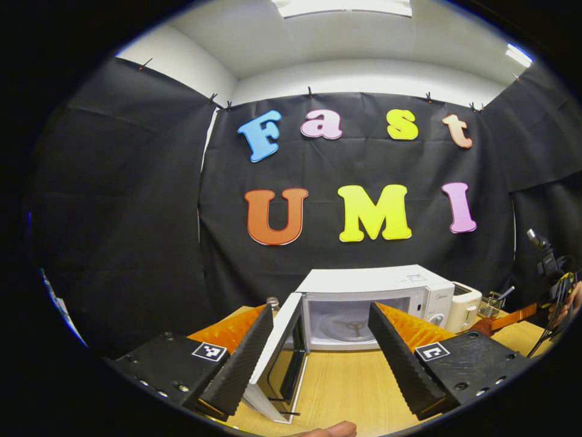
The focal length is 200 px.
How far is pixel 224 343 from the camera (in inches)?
3.20

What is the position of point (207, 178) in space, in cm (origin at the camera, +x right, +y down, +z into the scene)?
(-46.2, -23.9, 96.4)

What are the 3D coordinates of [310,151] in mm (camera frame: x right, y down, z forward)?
(89, -384, 921)

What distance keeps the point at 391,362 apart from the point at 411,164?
1012mm

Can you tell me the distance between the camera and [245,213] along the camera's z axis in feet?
2.99

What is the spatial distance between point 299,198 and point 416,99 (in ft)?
3.57

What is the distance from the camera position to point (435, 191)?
74.2 cm

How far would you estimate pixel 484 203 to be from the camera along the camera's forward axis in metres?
0.61

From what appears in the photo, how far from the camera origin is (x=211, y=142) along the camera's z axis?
1.00 meters

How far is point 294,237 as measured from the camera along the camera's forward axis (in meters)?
0.86

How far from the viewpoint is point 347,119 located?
2.967 ft

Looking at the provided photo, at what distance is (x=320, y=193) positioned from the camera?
886 millimetres

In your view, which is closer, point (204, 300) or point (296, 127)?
point (204, 300)

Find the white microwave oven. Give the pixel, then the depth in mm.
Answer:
(368, 280), 472 mm

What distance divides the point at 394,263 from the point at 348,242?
244 millimetres

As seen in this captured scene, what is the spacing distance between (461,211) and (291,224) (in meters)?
0.84

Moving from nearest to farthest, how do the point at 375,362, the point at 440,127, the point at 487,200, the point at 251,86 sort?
1. the point at 375,362
2. the point at 487,200
3. the point at 440,127
4. the point at 251,86

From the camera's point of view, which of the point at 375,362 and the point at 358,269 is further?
the point at 358,269
